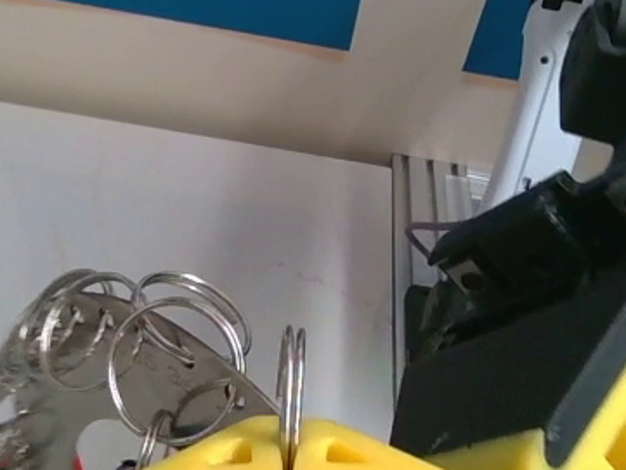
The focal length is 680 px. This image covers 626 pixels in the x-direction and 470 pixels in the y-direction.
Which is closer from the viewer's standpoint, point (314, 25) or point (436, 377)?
point (436, 377)

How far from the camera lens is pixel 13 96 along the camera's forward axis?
80.6 cm

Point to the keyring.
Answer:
(71,368)

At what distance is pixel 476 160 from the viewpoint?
824 mm

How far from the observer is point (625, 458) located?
0.109m

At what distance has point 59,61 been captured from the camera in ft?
2.517

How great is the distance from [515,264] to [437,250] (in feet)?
0.075

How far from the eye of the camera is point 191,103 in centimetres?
79.1

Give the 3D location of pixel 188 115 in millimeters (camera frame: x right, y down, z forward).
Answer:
(-149, -143, 803)

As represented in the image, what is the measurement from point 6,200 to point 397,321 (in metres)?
0.404

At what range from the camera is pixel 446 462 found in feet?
0.378

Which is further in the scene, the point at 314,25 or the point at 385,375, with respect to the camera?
the point at 314,25

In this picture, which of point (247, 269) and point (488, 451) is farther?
point (247, 269)

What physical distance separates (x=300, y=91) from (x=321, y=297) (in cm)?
25.5

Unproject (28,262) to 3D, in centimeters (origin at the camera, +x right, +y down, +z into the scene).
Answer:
(-26.3, 2.6, 61.9)

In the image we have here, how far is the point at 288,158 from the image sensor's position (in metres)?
0.787

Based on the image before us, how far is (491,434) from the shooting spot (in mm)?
112

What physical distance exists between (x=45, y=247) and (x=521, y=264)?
567 mm
